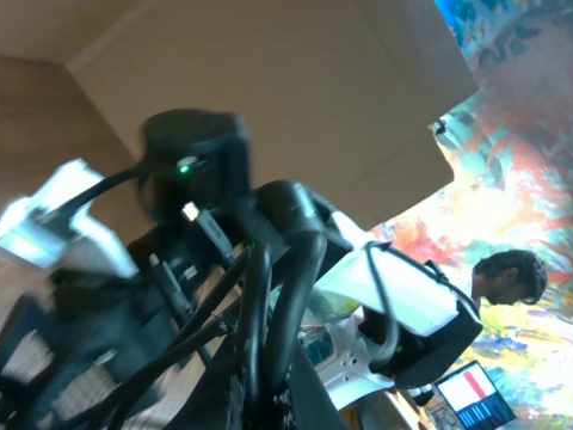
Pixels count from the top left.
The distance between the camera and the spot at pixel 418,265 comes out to 38.7 cm.
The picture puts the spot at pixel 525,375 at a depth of 260.6 cm.
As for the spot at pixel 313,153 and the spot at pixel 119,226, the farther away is the spot at pixel 313,153.
